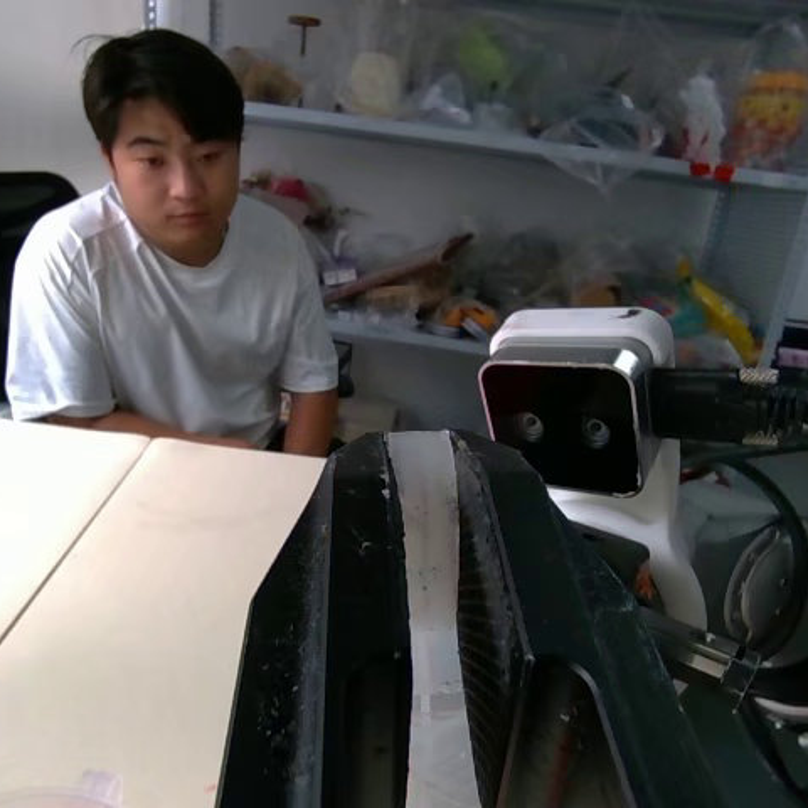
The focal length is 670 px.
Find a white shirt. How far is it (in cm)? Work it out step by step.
Position in the image: (192, 349)
Endpoints: (12, 300), (325, 327)
Size in the image = sqrt((325 - 12)**2 + (327 - 300)**2) = 314 px
Actual size ~ 46.0 cm
Distance = focal length * actual size / size in the image = 670 * 46.0 / 314 = 98.2 cm
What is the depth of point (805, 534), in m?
0.24
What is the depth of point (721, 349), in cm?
149.6
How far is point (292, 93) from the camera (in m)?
1.57
